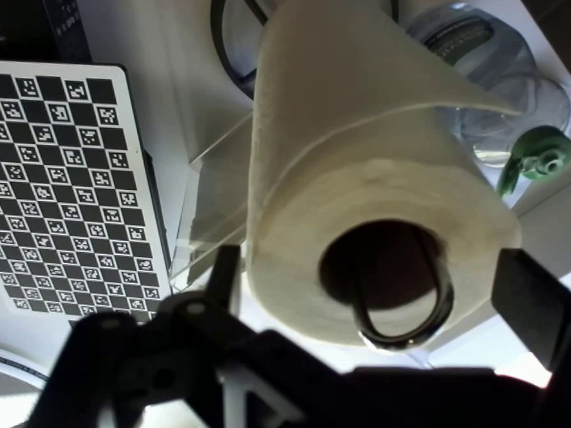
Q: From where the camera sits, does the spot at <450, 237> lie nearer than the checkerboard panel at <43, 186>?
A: Yes
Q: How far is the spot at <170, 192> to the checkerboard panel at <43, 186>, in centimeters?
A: The distance is about 13.4 centimeters.
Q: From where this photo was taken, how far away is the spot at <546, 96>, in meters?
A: Somewhere near 0.286 meters.
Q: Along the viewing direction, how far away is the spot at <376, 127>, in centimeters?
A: Maybe 14.6 centimeters.
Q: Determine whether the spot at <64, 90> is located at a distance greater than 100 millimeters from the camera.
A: Yes
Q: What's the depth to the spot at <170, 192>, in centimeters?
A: 51.5 centimeters or so.
